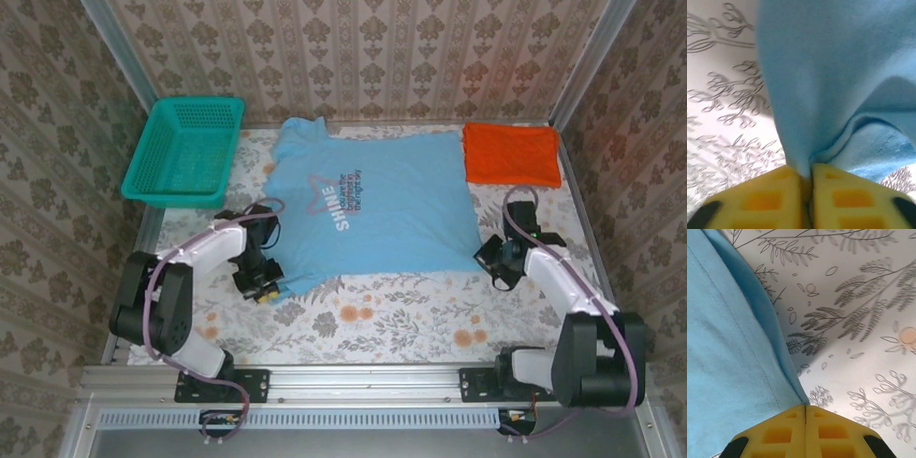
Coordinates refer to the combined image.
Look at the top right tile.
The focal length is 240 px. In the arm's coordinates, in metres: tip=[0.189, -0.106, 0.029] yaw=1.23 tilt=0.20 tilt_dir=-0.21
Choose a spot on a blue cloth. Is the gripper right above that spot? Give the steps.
Blue cloth: at (873, 37)
Spot straight below the gripper: (805, 133)
Gap right in the picture ≈ 0.022 m
Gap up in the picture ≈ 0.050 m
Picture right, in the arm's axes = (cos(yaw), sin(yaw)) = (cos(1.23), sin(1.23)) = (0.334, 0.942)
Picture up, in the arm's axes = (-sin(yaw), cos(yaw)) = (-0.942, 0.334)
Move = gap right × picture right + gap up × picture up = 0.022 × (0.334, 0.942) + 0.050 × (-0.942, 0.334) = (-0.040, 0.037) m
New position = tip + move = (0.189, -0.106) + (-0.040, 0.037) = (0.149, -0.069) m
Length of the move = √((-0.040)² + 0.037²) = 0.054 m
Lined up (within 0.02 m)? 0.054 ≥ 0.02, so no
